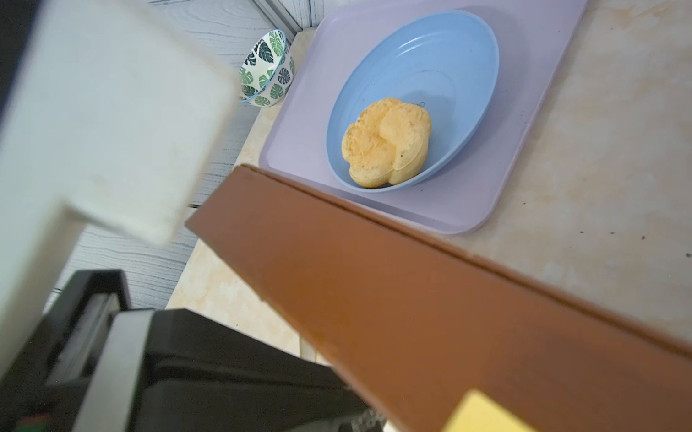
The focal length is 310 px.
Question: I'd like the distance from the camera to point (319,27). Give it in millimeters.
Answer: roughly 515mm

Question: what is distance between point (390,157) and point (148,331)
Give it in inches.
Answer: roughly 10.2in

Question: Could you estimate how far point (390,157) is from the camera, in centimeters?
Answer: roughly 30.2cm

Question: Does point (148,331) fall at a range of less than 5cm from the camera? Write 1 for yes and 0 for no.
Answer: 0

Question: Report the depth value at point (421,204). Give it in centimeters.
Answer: roughly 30.2cm

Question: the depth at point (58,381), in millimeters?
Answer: roughly 60mm

